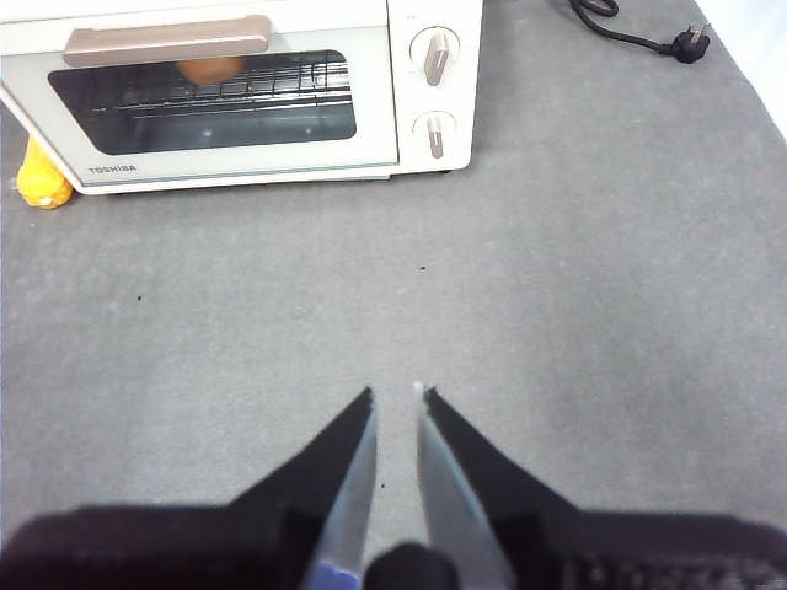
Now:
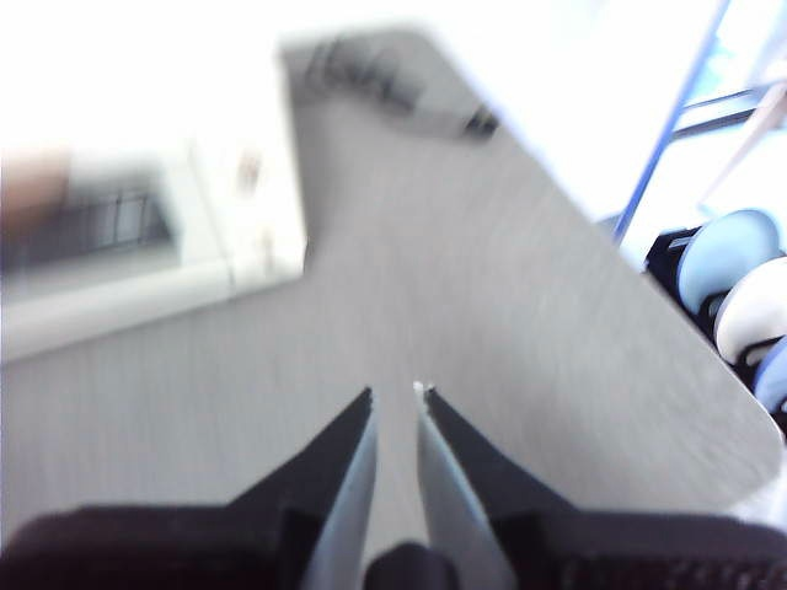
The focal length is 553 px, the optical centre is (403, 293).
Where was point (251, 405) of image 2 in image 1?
[395, 291]
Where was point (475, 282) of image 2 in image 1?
[649, 214]
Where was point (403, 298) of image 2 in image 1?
[565, 217]
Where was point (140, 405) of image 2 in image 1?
[298, 269]
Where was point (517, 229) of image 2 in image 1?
[711, 163]
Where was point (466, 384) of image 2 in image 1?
[616, 318]
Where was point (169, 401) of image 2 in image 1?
[322, 271]
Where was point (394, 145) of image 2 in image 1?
[586, 49]
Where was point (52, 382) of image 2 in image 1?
[226, 233]
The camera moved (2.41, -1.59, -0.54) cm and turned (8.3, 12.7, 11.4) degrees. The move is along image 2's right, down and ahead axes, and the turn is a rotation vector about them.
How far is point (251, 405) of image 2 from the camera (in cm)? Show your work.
Same point in image 1: (395, 291)
Lens distortion: small
With the camera's turn undone = (395, 291) rotated by (-8.3, -12.7, -11.4) degrees = (278, 387)
Shift in x = 278 − 251 = 27 px
Pixels from centre = 278 − 403 = -125 px
Depth = (focal length × move right − pixels from centre × move ahead) ÷ shift = (553 × 2.41 − (-125) × (-0.54)) ÷ 27 = (1332.73 − 67.5) ÷ 27 = 1265.23 ÷ 27 = 46.9 cm
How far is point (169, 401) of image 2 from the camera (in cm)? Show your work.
Same point in image 1: (322, 271)
Lens distortion: small
With the camera's turn undone = (322, 271) rotated by (-8.3, -12.7, -11.4) degrees = (195, 383)
Shift in x = 195 − 169 = 26 px
Pixels from centre = 195 − 403 = -208 px
Depth = (focal length × move right − pixels from centre × move ahead) ÷ shift = (553 × 2.41 − (-208) × (-0.54)) ÷ 26 = (1332.73 − 112.32) ÷ 26 = 1220.41 ÷ 26 = 46.9 cm
